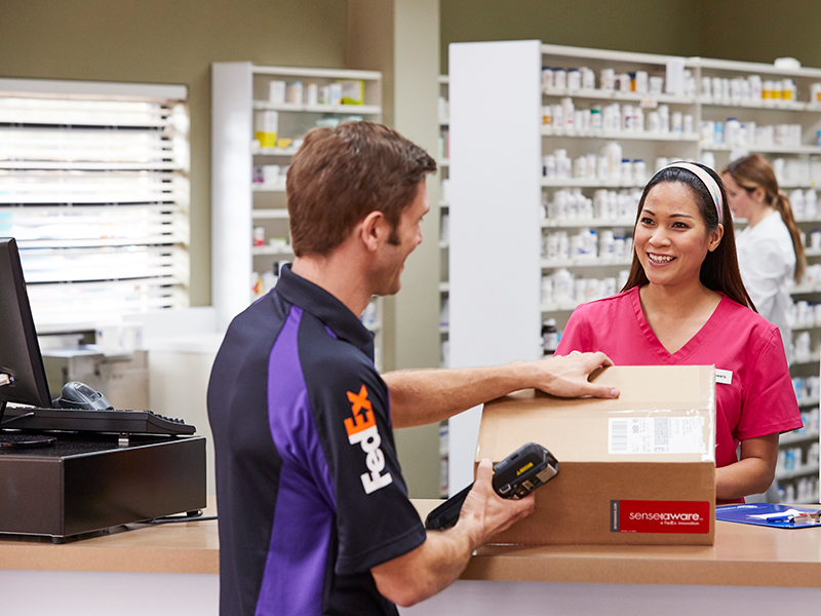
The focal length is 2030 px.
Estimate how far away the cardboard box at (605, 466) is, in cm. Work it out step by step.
Opposite edges: (475, 455), (714, 454)
Physical span ~ 36.1 cm
Span in the image = sqrt((714 - 475)**2 + (455 - 454)**2) = 239 px
Distance from the camera = focal length * physical span / span in the image = 2030 * 36.1 / 239 = 306.6 cm
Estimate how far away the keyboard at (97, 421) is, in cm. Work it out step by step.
Opposite edges: (2, 421), (195, 427)
Physical span ~ 31.6 cm
Span in the image = sqrt((195 - 2)**2 + (427 - 421)**2) = 193 px
Distance from the camera = focal length * physical span / span in the image = 2030 * 31.6 / 193 = 332.4 cm
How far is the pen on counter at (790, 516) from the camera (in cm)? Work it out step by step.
Opposite edges: (759, 516), (812, 517)
Physical span ~ 8.5 cm
Span in the image = sqrt((812 - 759)**2 + (517 - 516)**2) = 53 px
Distance from the camera = focal length * physical span / span in the image = 2030 * 8.5 / 53 = 325.6 cm
